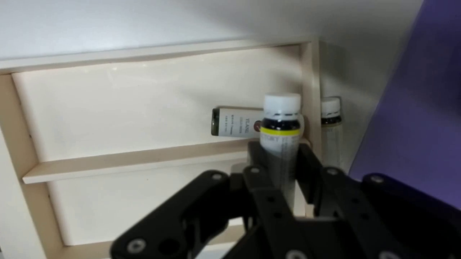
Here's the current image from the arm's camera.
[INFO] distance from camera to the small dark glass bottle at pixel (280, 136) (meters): 0.156
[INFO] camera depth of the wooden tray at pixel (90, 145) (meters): 0.236
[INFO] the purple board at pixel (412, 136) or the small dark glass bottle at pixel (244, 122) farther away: purple board
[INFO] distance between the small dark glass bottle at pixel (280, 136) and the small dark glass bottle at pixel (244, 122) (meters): 0.064
